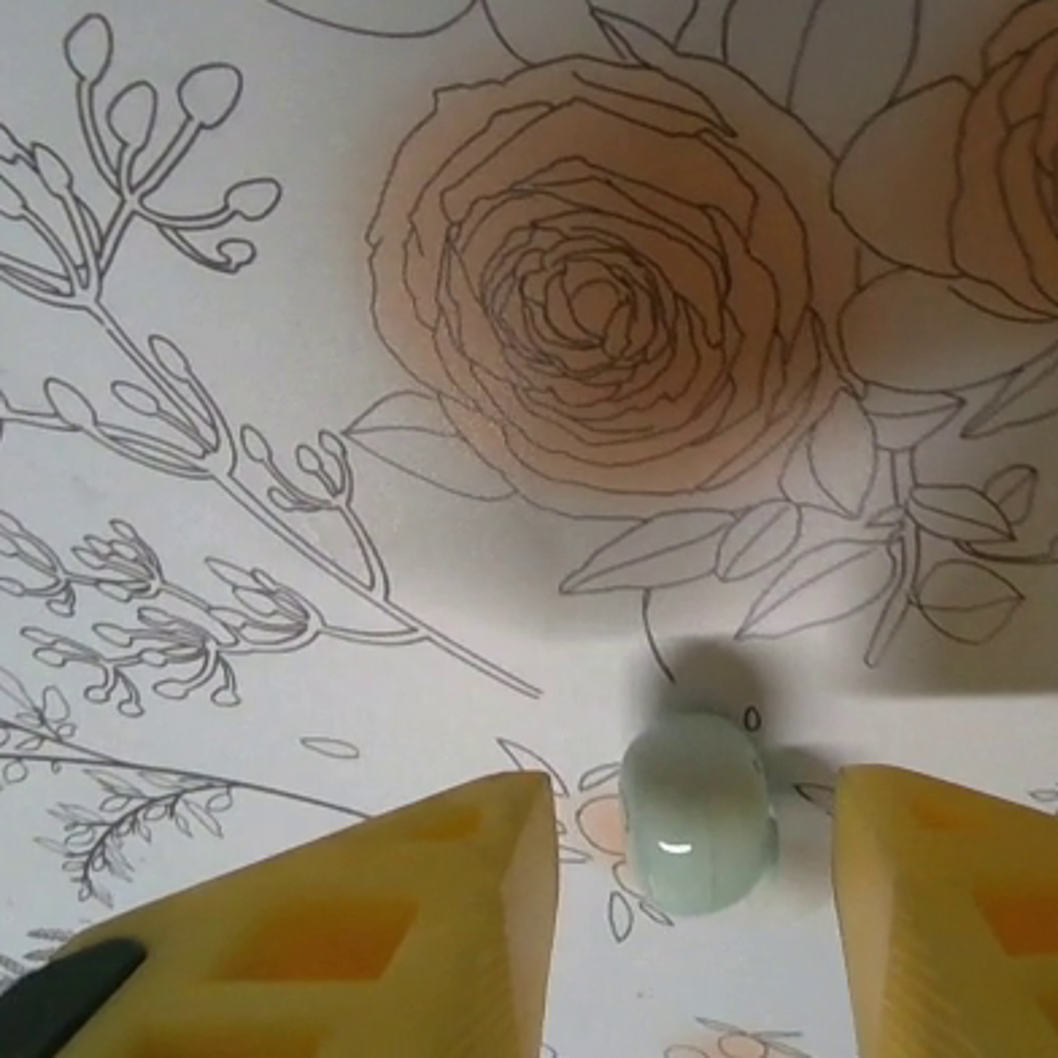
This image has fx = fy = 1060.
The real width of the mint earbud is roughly 14 millimeters.
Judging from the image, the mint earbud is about 20 millimeters long.
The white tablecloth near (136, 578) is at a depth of 111 millimeters.
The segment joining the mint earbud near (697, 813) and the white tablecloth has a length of 64 millimeters.
